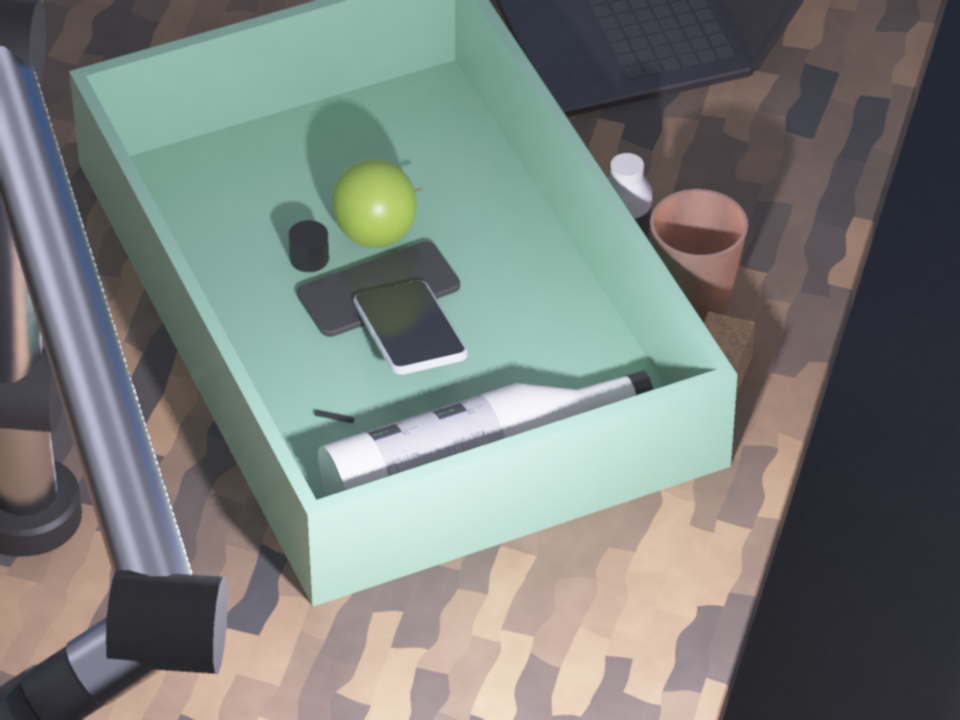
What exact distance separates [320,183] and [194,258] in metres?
0.15

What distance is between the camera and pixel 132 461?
275.1 cm

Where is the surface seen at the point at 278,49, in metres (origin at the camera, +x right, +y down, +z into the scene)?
(-0.193, -0.297, 3.599)

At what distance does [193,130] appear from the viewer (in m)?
3.63

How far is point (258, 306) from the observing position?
3476 mm

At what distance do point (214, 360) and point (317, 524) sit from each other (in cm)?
22.4

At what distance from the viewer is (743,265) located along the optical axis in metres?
3.52

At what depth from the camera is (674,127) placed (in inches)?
143.53

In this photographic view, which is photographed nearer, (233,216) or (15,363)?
(15,363)

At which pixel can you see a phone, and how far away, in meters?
[372,275], 3.492 meters

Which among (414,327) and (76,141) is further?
(76,141)

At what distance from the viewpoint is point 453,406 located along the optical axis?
10.805 feet

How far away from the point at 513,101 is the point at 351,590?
1.879 ft

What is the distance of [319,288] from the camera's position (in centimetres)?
348.1

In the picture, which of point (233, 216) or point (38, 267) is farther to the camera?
point (233, 216)

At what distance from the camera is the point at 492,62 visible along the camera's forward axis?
3.60 meters

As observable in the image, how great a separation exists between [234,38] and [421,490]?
1.938 feet

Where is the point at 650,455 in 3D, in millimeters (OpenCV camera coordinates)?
(149, 83, 3285)
